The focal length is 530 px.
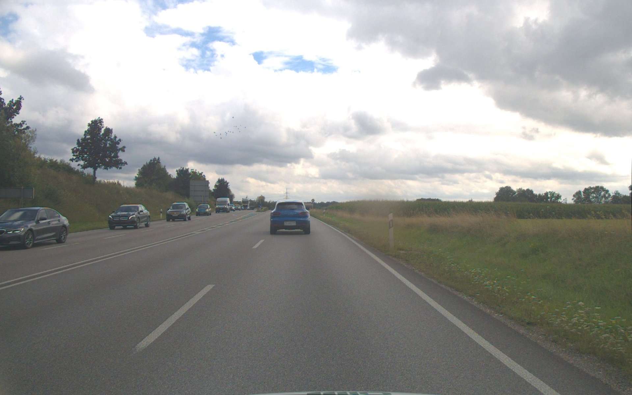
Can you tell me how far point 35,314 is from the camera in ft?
23.7

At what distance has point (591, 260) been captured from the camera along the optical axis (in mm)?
10165

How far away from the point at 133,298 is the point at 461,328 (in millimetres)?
4994

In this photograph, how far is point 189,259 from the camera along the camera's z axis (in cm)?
1407

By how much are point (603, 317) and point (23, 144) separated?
36.8 meters

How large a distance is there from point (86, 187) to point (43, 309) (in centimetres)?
4889

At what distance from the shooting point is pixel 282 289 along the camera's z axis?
889cm

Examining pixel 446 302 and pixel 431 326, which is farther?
pixel 446 302

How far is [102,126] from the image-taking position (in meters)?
57.1

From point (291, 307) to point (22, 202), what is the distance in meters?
33.1

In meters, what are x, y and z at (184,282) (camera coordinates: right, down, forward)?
(-2.55, 1.57, 9.93)

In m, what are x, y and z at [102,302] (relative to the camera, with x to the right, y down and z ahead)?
(-3.35, 1.58, 8.17)

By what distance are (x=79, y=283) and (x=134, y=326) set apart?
4.41m

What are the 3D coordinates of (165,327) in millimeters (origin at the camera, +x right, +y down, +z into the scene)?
(-1854, 1510, 6318)

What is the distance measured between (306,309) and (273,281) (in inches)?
99.0

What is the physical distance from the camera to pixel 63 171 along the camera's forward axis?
2285 inches

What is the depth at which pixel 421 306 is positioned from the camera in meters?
7.43

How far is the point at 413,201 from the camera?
7906cm

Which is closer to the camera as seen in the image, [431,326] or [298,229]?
[431,326]

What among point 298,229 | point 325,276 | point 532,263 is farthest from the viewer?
point 298,229

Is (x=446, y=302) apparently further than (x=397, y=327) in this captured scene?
Yes

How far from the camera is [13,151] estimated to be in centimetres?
3372

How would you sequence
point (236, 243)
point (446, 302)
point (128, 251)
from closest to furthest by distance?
point (446, 302) < point (128, 251) < point (236, 243)
